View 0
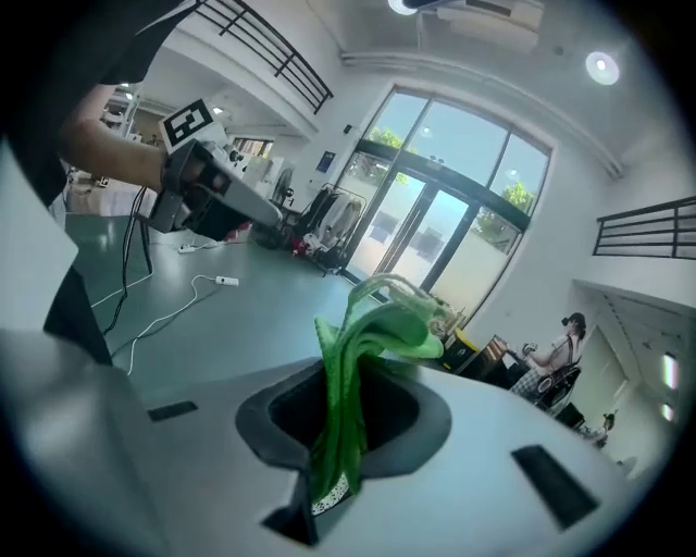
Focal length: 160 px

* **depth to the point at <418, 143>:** 2.40 metres
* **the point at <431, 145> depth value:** 2.30 metres
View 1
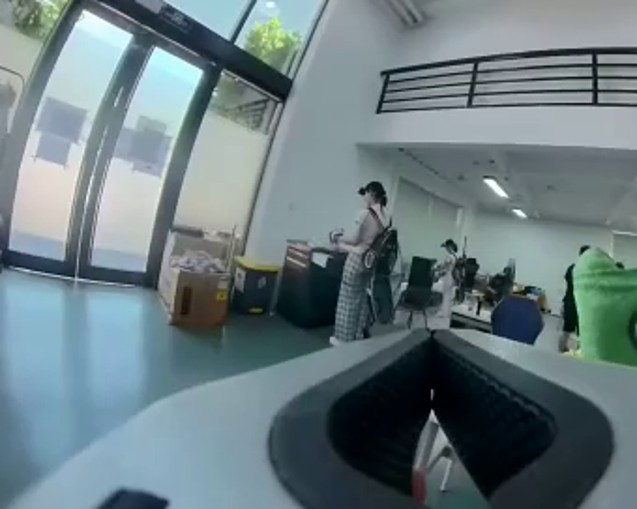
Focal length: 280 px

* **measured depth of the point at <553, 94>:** 2.01 metres
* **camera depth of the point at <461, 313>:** 2.76 metres
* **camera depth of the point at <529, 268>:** 5.12 metres
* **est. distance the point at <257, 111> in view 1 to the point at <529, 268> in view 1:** 6.05 metres
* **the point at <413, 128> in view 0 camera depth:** 2.35 metres
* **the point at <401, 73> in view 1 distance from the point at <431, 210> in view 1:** 3.15 metres
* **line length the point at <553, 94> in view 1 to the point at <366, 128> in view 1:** 2.62 metres
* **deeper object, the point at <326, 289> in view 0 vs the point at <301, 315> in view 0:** the point at <326, 289> in view 0
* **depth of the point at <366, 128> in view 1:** 3.86 metres
